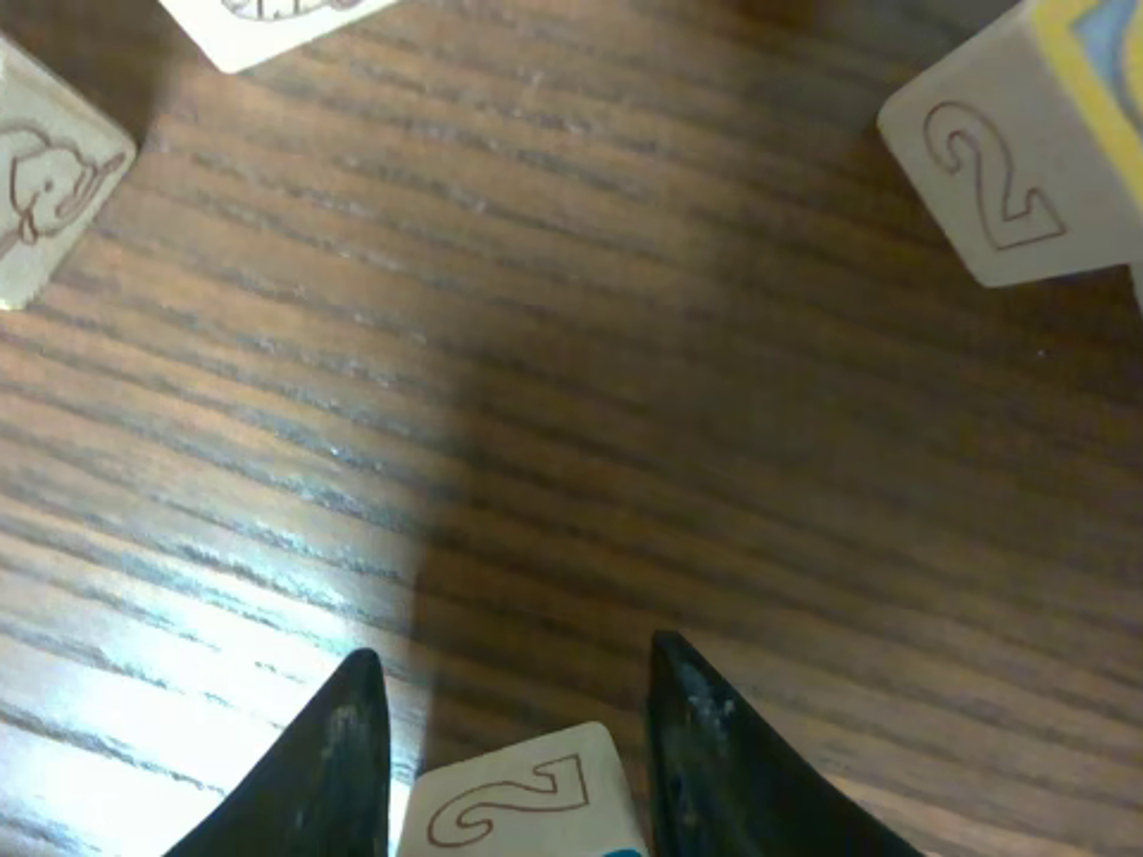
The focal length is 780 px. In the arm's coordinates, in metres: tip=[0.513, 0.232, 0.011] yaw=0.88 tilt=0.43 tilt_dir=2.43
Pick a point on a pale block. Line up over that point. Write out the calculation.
Pale block: pixel (229, 39)
Spot straight below the gripper: (492, 672)
Error right in the picture: about -0.033 m
Error up in the picture: about 0.083 m
Picture right, in the arm's axes = (cos(yaw), sin(yaw)) = (cos(0.88), sin(0.88)) = (0.637, 0.771)
Picture up, in the arm's axes = (-sin(yaw), cos(yaw)) = (-0.771, 0.637)
Move = error right * picture right + error up * picture up = -0.033 * (0.637, 0.771) + 0.083 * (-0.771, 0.637) = (-0.085, 0.027) m
Goal = tip + move = (0.513, 0.232) + (-0.085, 0.027) = (0.428, 0.259) m
Distance to move = sqrt((-0.085)^2 + 0.027^2) = 0.089 m
Already lined up (within 0.02 m)? 0.089 >= 0.02, so no
